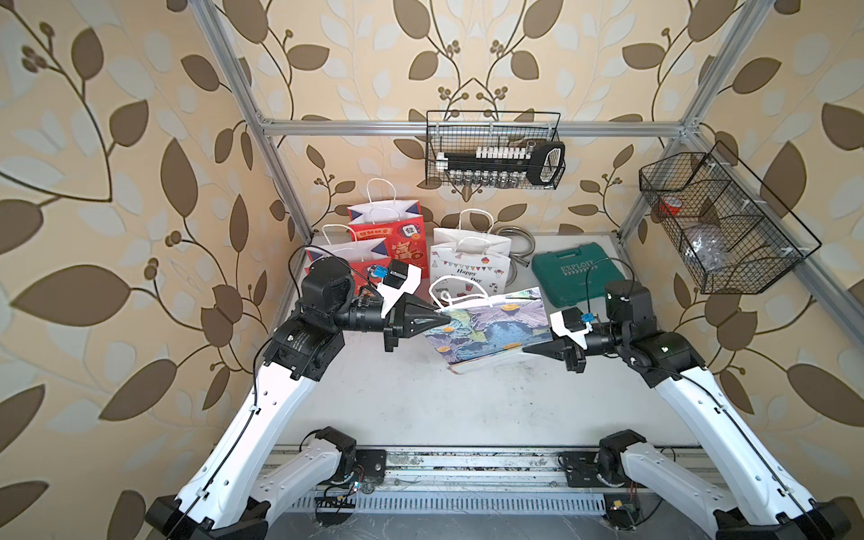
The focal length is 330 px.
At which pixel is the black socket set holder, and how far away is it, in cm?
(497, 166), 86.3 cm
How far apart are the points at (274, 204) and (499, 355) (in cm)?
85.5
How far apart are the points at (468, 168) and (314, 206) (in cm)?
61.2
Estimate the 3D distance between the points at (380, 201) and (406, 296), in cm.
48.8
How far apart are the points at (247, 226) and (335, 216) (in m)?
0.329
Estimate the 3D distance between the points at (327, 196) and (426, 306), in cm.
78.4
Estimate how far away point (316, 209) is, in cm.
118.5
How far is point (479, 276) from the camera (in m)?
0.877
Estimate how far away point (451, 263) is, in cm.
87.2
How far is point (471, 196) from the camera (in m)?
1.133
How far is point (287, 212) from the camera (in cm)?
114.4
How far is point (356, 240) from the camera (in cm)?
84.1
